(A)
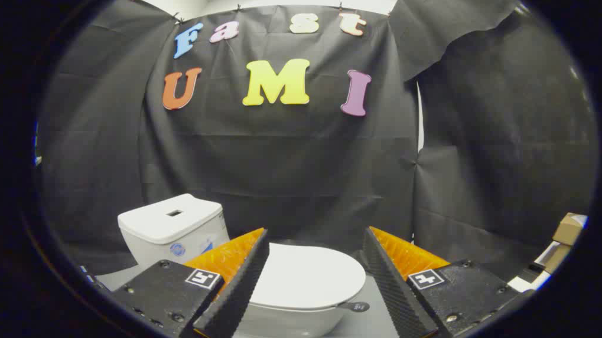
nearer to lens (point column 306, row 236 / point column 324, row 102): Point column 324, row 102
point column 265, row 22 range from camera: 35.9 inches
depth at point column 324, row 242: 45.3 inches
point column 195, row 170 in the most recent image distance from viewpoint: 44.3 inches
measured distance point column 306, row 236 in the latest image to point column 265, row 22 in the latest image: 67.0 inches
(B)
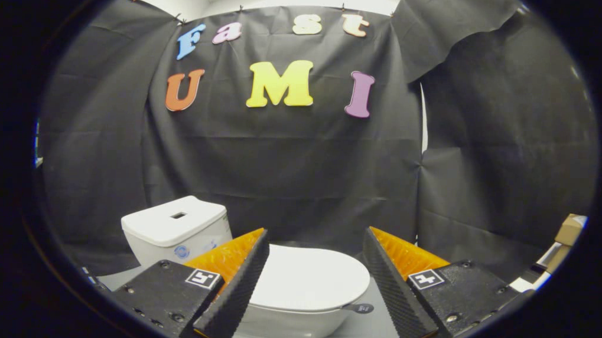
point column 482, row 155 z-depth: 18.7 inches
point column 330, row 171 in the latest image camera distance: 42.5 inches
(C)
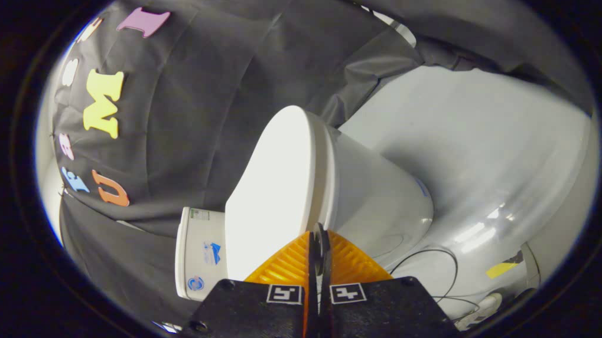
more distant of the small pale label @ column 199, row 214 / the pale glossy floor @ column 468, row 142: The small pale label
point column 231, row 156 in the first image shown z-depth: 43.0 inches
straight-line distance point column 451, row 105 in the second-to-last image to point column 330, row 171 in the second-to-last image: 30.3 inches
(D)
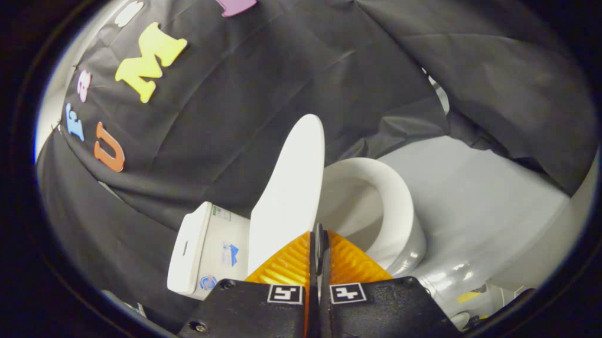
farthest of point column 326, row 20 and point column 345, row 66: Point column 345, row 66
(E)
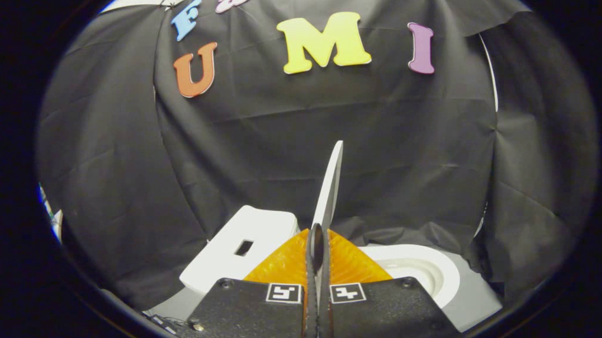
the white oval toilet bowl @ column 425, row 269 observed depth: 15.8 inches
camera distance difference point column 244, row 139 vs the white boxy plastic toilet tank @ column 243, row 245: 22.5 inches
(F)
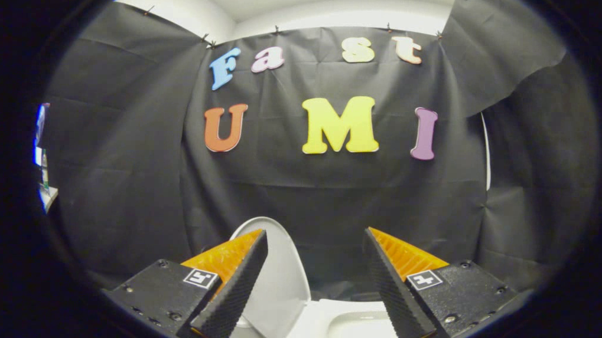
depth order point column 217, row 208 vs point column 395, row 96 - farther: Point column 217, row 208
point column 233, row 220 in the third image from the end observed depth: 23.0 inches
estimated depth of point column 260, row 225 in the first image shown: 45.8 inches
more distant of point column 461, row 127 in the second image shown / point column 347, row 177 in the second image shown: Point column 347, row 177 in the second image shown
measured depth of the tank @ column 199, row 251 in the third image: 17.3 inches
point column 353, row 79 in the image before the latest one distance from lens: 28.9 inches
